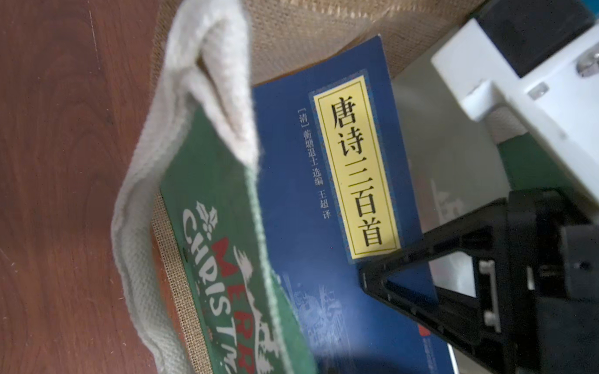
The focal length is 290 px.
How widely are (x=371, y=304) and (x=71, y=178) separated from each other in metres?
0.24

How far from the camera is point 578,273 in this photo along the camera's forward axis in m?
0.09

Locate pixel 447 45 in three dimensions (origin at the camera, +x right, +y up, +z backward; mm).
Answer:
(60, 52, -116)

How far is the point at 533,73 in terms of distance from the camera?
0.347 feet

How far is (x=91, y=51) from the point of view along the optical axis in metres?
0.27

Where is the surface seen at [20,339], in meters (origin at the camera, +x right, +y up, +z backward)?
(-0.186, -0.096, -0.204)

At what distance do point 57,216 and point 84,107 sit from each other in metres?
0.09

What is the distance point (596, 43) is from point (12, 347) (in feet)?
1.13

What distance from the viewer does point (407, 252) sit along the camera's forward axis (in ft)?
0.50

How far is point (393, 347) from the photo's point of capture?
17.4 cm

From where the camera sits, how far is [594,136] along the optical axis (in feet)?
0.34

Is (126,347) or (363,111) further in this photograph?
(126,347)

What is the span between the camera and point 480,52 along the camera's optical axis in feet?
0.37

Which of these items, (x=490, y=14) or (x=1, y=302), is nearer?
(x=490, y=14)

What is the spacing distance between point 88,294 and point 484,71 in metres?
0.28

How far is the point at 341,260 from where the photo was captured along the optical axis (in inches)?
6.84

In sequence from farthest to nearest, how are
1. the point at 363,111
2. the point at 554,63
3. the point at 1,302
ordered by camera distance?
the point at 1,302, the point at 363,111, the point at 554,63

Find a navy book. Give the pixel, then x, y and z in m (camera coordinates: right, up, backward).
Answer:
[344, 222], at (0.027, -0.020, -0.169)

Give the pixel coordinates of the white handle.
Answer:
(199, 77)
